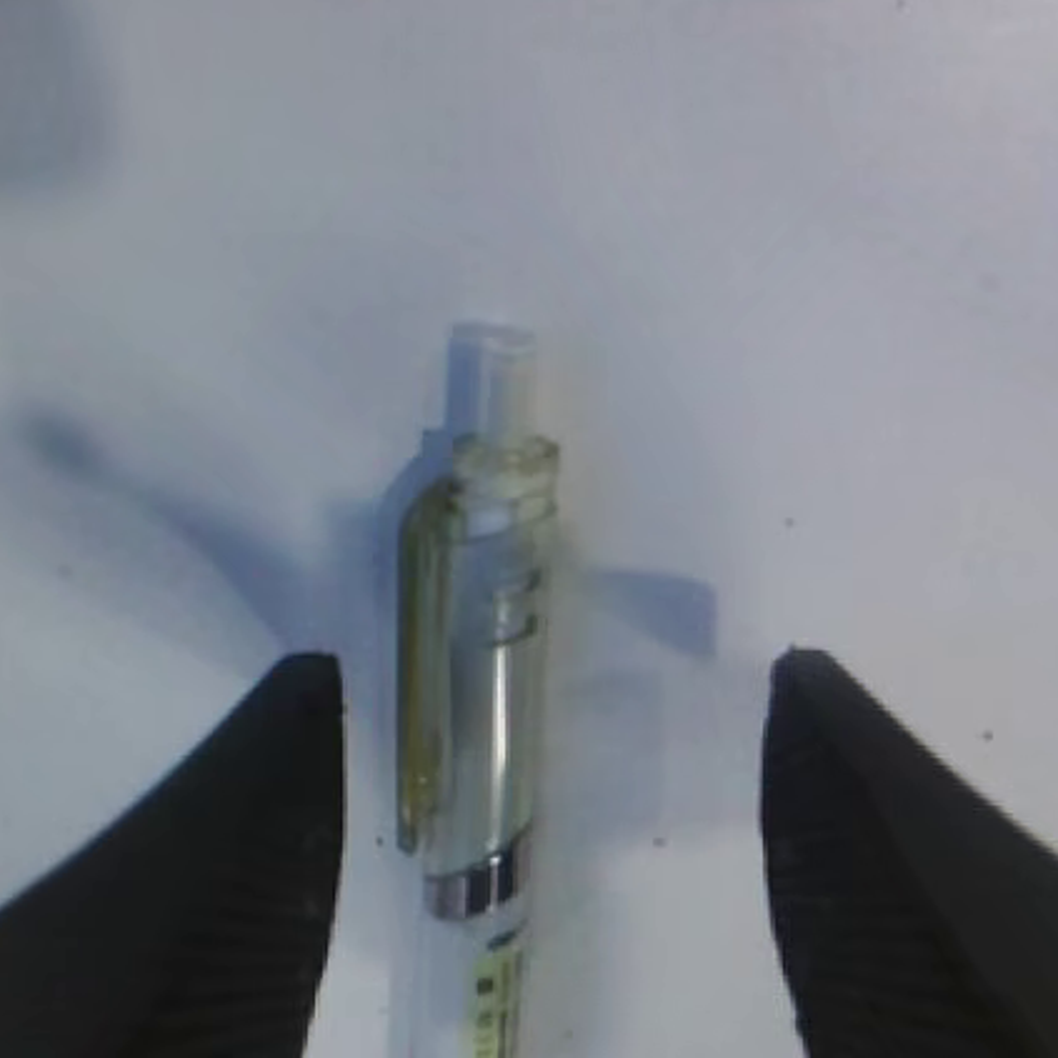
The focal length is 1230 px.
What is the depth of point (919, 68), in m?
0.116
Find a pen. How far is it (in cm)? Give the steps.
Position in the image: (478, 531)
Opposite edges: (399, 689), (541, 697)
Apparent size = √((541 − 399)² + (697 − 689)²) = 142 px
Real size ≈ 1.5 cm
Depth = focal length × real size / apparent size = 1230 × 1.5 / 142 = 13.0 cm
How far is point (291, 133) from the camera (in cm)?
11.5
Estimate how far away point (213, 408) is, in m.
0.123
